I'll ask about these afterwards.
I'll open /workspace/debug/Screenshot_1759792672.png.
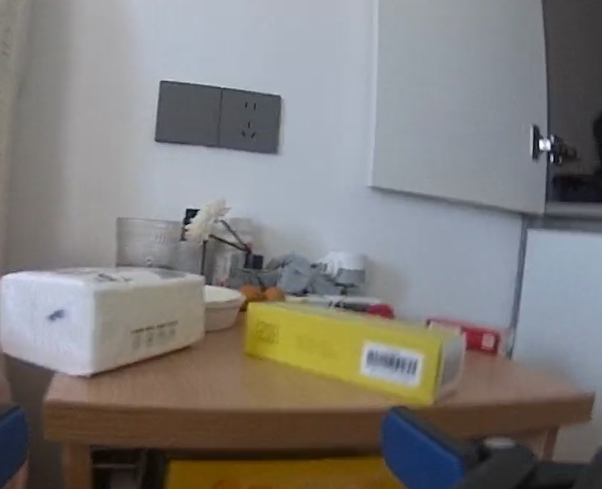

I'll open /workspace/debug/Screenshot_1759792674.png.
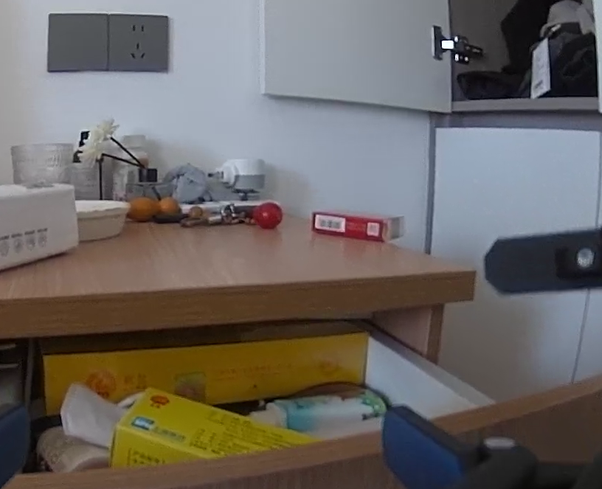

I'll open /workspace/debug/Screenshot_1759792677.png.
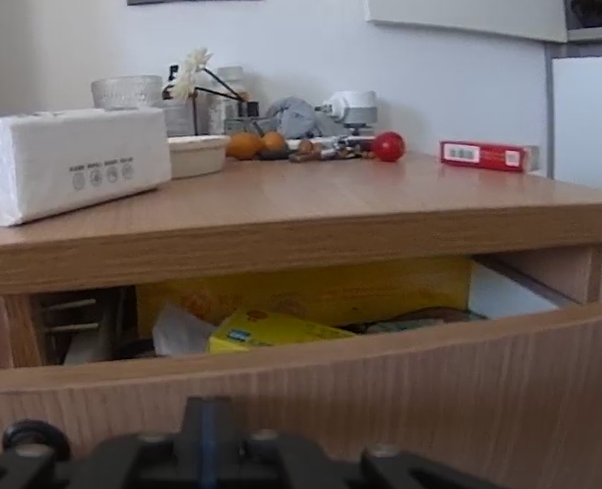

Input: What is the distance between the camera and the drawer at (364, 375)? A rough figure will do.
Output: approx. 150 millimetres
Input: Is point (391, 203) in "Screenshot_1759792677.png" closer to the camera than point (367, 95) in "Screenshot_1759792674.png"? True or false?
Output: true
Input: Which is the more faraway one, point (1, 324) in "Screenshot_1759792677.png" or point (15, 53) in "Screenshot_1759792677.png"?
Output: point (15, 53) in "Screenshot_1759792677.png"
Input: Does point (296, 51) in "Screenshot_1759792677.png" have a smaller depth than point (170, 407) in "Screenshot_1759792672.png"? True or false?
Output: false
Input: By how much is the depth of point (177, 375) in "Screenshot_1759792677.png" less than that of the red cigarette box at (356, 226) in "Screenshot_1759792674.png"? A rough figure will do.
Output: 419 millimetres
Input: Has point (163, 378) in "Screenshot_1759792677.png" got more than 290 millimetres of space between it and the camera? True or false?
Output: false
